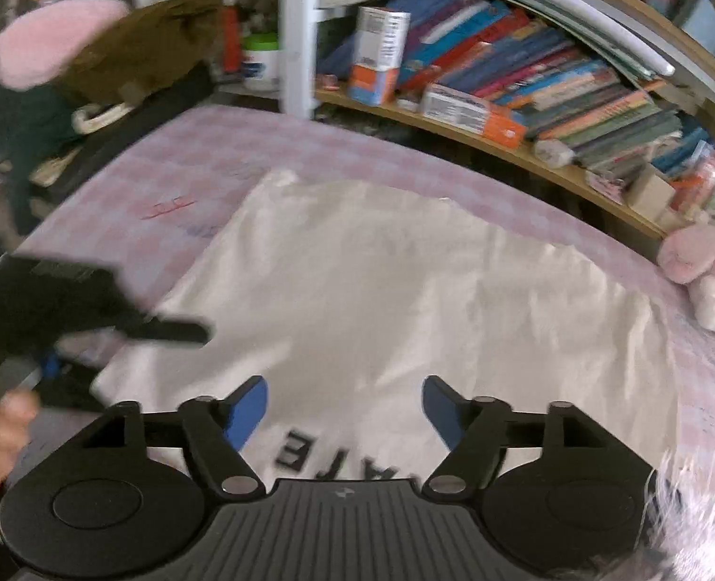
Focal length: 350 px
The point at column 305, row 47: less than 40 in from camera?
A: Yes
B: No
A

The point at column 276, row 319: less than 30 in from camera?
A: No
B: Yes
B

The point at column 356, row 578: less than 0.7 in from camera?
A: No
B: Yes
A

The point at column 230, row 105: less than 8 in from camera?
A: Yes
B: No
B

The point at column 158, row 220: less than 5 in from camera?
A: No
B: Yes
A

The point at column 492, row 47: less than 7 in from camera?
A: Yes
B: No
B

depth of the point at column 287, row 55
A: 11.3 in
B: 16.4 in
B

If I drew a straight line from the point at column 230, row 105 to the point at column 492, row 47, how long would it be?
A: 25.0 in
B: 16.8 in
B

